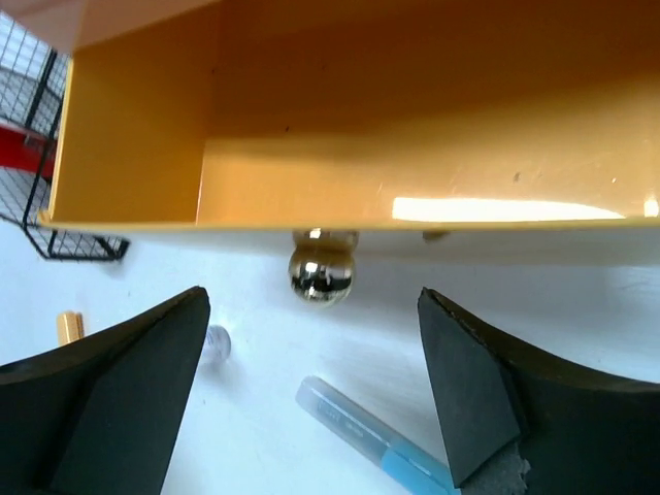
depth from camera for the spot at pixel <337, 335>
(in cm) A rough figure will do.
29 centimetres
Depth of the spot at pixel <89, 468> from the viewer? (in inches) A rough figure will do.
3 inches
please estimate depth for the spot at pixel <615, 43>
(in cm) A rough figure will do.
14 centimetres
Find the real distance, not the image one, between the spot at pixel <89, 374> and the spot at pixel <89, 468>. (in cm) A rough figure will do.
2 centimetres
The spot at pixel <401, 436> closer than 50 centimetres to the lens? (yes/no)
yes
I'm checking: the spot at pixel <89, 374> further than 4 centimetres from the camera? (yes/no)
yes
